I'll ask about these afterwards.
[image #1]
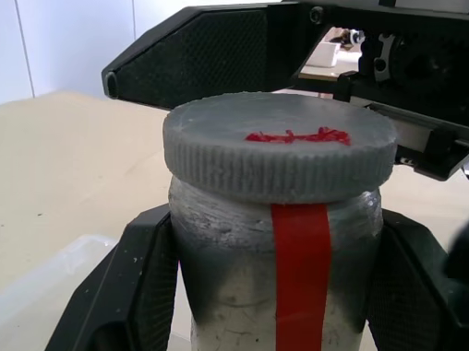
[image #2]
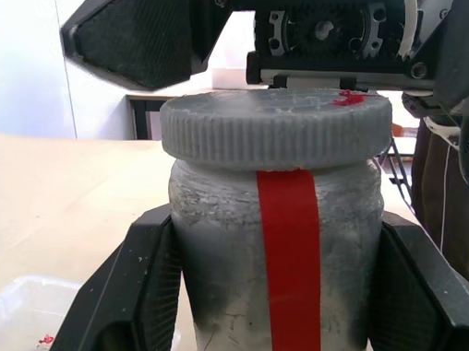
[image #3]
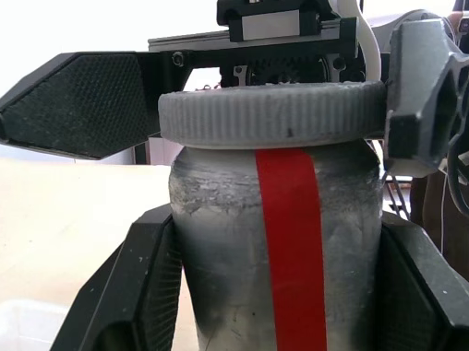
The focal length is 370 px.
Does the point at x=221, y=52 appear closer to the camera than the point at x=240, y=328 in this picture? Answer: nope
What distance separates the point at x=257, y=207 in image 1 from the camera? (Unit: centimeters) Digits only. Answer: 6.4
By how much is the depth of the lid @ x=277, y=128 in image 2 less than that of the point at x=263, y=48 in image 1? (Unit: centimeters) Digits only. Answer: 4.5
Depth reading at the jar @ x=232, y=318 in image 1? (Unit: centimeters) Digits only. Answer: 7.4
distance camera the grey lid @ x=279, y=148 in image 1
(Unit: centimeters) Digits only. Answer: 6.1
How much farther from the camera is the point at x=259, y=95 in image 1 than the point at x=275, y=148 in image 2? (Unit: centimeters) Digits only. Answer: 3.1
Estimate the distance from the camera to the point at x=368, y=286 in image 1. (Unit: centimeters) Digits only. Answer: 7.6
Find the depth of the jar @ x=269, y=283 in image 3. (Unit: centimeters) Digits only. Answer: 6.8
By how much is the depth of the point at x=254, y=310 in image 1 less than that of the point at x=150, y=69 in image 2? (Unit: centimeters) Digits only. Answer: 2.7
